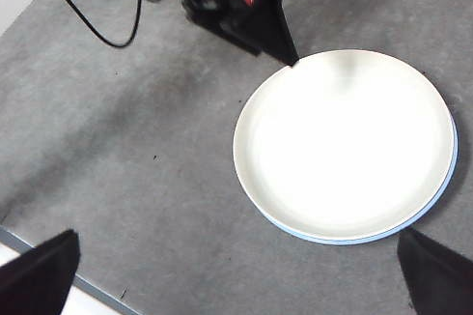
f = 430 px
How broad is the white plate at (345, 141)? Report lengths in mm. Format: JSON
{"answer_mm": 200}

